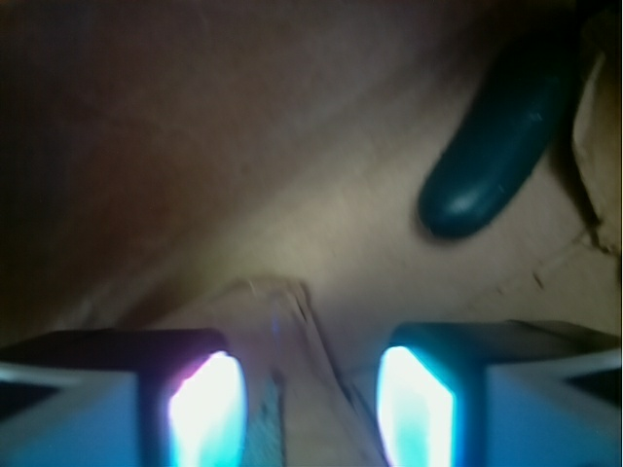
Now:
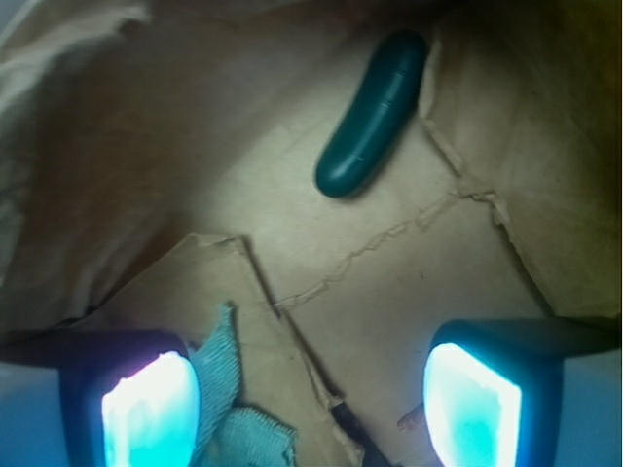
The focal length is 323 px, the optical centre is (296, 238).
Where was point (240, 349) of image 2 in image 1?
[288, 441]
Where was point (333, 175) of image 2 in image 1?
[454, 207]
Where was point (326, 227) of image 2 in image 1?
[419, 277]
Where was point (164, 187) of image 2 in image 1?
[193, 208]
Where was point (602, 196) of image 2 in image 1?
out of view
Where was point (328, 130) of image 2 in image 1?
[429, 148]
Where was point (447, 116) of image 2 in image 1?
[588, 146]
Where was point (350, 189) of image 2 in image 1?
[473, 231]
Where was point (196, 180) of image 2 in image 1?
[239, 201]
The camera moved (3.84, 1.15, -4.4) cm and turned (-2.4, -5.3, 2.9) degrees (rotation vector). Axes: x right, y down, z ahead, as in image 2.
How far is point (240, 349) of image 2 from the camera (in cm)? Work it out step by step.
In image 1: (288, 441)
Lens distortion: too large to triangulate
Depth by eye ≈ 15.8 cm
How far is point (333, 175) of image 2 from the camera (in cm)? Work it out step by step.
In image 1: (454, 207)
Lens distortion: small
Corrected for the turn = (454, 207) rotated by (2.4, 5.3, -2.9) degrees = (492, 182)
Parallax in x = 492 − 333 = 159 px
Pixels from centre = 492 − 296 = 196 px
Depth = (focal length × move right − pixels from centre × move ahead) / parallax = (323 × 3.84 − 196 × (-4.4)) / 159 = (1240.32 − (-862.4)) / 159 = 2102.72 / 159 = 13.2 cm
